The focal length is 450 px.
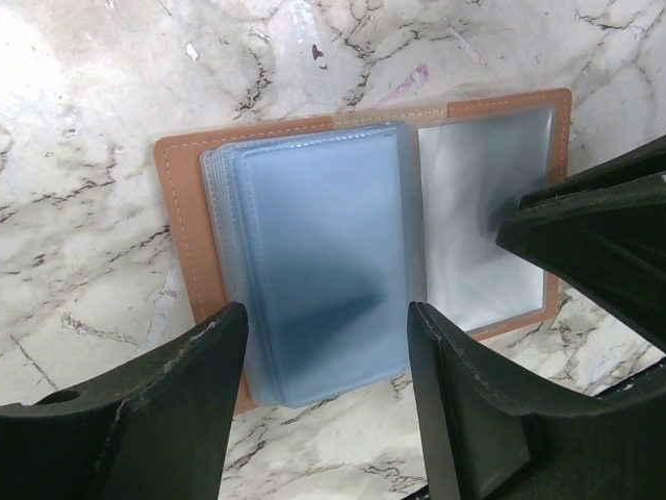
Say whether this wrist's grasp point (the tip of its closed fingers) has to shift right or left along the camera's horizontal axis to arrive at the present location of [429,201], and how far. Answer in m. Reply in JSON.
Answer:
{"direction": "right", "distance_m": 0.039}

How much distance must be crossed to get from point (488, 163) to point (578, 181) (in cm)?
3.4

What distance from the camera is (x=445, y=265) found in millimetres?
188

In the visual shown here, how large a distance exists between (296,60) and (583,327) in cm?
19.2

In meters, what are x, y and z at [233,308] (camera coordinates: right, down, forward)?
(-0.029, 0.017, 0.135)

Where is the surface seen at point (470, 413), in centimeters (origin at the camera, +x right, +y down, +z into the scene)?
(2.4, 2.8, 7.6)

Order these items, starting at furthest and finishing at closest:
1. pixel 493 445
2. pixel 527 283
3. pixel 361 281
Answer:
pixel 527 283 → pixel 361 281 → pixel 493 445

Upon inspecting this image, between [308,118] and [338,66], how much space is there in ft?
0.066

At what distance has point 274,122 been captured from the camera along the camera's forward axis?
15.1 centimetres

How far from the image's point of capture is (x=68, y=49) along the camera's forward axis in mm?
129

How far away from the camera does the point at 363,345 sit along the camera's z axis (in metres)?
0.168

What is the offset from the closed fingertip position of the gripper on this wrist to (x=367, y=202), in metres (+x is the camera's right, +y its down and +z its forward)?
(0.013, -0.037, 0.003)

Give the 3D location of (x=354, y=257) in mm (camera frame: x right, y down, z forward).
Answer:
(8, 3, 157)

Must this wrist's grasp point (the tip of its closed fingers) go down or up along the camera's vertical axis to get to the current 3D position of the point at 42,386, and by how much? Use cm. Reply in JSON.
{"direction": "down", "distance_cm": 2.6}

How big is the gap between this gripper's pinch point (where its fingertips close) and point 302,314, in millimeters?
12

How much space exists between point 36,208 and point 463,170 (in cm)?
14.7

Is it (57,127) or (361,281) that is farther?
(361,281)

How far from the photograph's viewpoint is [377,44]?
15.4cm

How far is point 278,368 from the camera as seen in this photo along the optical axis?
0.526 feet

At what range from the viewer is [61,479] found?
0.184 ft

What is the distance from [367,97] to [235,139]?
0.158 feet

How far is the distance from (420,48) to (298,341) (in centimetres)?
11.2

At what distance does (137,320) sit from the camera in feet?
0.518

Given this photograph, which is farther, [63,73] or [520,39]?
[520,39]

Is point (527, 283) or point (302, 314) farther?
point (527, 283)

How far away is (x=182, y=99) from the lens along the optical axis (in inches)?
5.56

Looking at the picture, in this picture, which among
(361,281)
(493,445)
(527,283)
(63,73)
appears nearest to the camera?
(493,445)
